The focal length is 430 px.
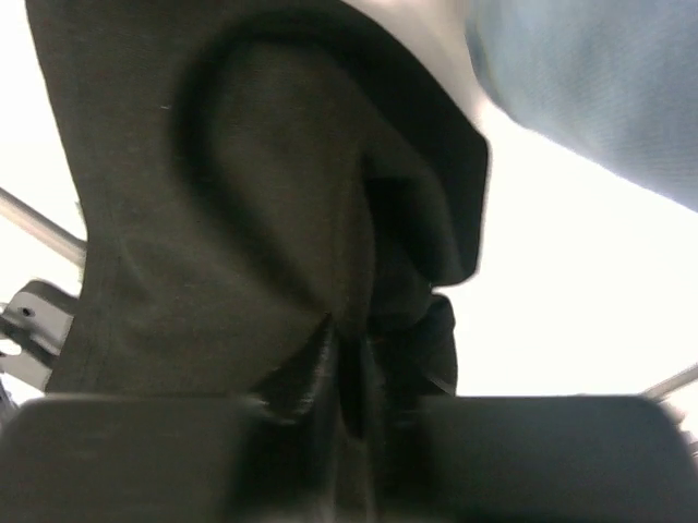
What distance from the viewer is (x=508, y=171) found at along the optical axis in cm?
18.1

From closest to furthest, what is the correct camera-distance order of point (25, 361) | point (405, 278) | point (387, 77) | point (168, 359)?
point (387, 77) → point (405, 278) → point (168, 359) → point (25, 361)

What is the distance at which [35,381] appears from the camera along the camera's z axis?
24.4 cm

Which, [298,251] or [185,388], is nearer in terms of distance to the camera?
[298,251]

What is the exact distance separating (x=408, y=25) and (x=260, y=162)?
75mm

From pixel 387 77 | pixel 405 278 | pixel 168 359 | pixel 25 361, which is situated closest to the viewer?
pixel 387 77

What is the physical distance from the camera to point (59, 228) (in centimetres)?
20.2

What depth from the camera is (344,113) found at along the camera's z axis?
15.6 centimetres

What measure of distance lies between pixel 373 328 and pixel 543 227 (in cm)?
11.1

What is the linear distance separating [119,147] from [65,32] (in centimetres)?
4.2

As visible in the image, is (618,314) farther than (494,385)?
No

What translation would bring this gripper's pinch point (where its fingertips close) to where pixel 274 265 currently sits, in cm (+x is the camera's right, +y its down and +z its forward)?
(-3.2, -2.0, 3.2)

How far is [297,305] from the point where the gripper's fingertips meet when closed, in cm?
4.2

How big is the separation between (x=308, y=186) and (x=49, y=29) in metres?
0.108

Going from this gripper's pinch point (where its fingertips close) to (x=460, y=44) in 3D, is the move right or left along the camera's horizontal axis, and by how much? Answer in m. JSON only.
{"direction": "right", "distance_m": 0.041}

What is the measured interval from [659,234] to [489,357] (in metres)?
0.101

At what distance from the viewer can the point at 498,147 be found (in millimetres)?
176

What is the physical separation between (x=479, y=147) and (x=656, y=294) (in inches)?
4.89

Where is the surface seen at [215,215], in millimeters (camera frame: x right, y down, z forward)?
(-57, -21, 177)

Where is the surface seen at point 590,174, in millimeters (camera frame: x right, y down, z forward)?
(101, -39, 180)

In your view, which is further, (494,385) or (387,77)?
(494,385)

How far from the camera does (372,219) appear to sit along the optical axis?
16.5cm

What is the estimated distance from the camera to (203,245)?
0.598ft

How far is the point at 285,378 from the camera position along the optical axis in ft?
0.286

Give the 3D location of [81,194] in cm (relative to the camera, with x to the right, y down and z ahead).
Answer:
(-11.9, -3.1, 18.4)

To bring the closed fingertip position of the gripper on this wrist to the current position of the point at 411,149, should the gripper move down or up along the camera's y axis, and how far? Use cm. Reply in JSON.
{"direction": "up", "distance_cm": 6.4}

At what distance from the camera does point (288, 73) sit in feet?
0.500
